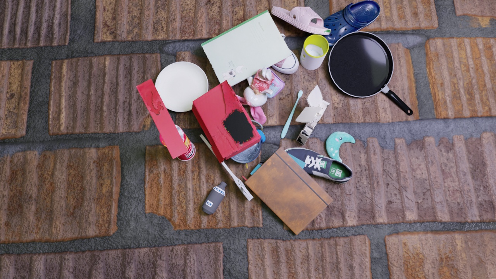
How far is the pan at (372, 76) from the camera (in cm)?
122.0
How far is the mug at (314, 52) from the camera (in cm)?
121.1
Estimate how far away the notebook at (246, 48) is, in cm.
117.7
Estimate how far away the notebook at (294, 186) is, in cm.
111.5
